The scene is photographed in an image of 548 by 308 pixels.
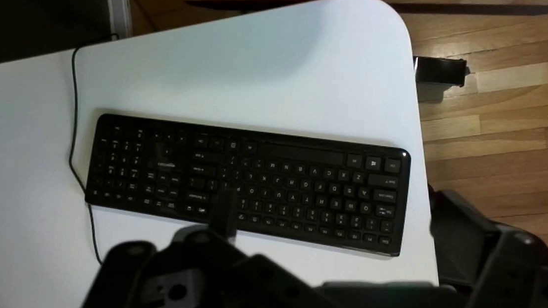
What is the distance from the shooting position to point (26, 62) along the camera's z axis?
1.905ft

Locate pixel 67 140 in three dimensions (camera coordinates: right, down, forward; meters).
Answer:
(-0.326, -0.022, 0.566)

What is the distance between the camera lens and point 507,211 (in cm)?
110.4

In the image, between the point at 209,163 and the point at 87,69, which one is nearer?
the point at 209,163

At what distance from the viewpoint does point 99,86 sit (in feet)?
1.829

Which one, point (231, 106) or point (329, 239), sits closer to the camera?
point (329, 239)

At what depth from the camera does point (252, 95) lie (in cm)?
51.7

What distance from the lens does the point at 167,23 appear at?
4.190 feet

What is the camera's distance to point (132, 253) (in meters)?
0.103

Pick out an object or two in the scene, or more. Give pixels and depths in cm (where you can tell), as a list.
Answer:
- thin black cable (76, 109)
- whole keyboard (261, 175): 49.4 cm

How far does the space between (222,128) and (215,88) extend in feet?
0.201

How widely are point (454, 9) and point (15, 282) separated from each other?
796mm

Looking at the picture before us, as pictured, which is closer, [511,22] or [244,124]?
[244,124]

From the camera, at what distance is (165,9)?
1.279 meters

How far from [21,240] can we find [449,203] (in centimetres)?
66.1

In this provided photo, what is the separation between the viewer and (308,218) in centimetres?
48.0

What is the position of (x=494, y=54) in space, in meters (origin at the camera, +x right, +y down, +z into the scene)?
(0.648, -0.293, 1.104)

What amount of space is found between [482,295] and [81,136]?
0.594 meters
